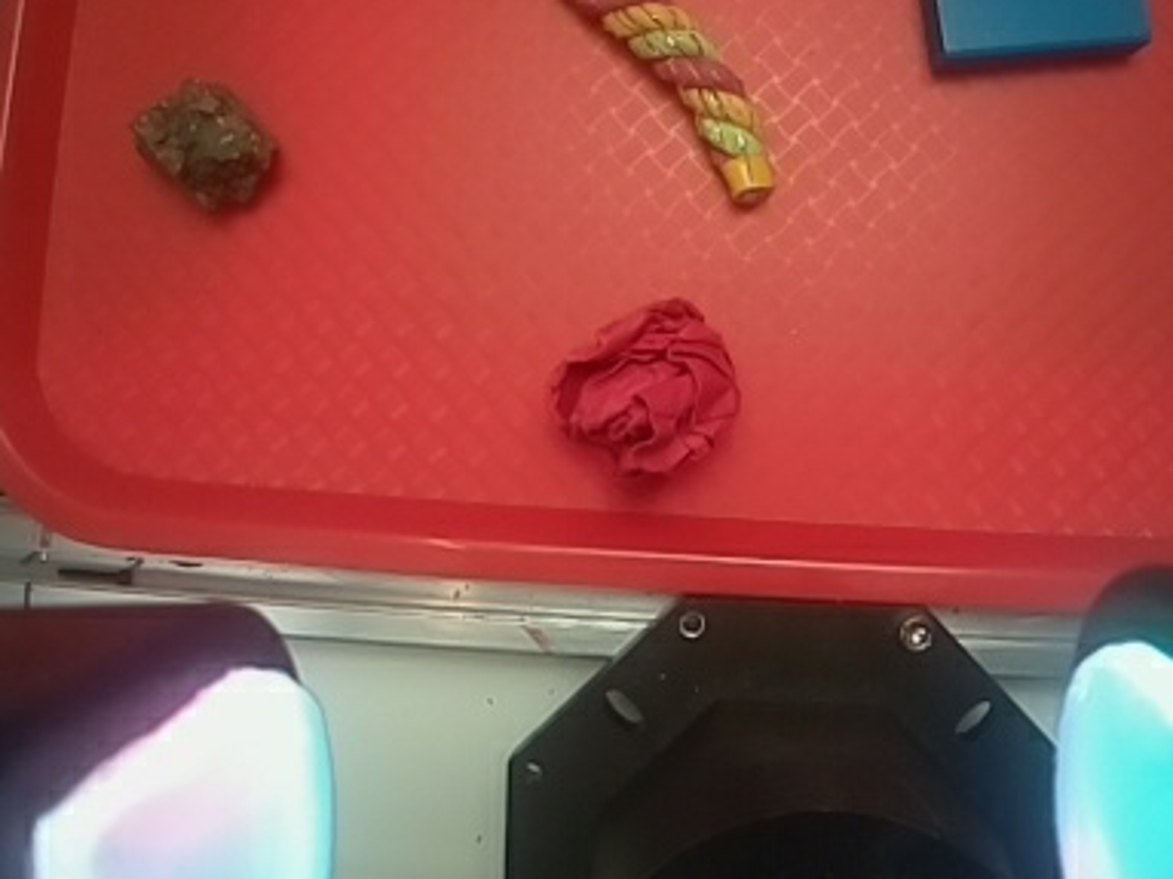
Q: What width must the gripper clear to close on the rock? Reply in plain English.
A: roughly 1.5 inches
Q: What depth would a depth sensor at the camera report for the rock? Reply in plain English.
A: About 10.9 inches.
